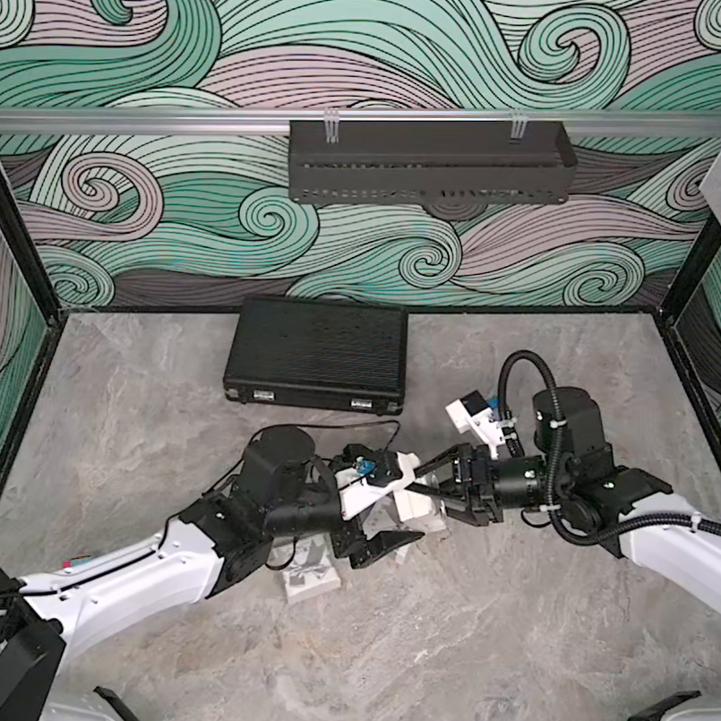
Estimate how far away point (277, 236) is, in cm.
116.3
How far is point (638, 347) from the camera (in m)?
1.188
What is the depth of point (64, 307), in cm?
127.1
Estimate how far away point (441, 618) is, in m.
0.868
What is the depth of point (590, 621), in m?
0.866
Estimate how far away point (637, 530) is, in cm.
57.9
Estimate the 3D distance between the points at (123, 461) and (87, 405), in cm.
14.2
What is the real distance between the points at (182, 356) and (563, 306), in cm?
73.8
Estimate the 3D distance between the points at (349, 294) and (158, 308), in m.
0.377
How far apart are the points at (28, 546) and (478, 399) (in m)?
0.669
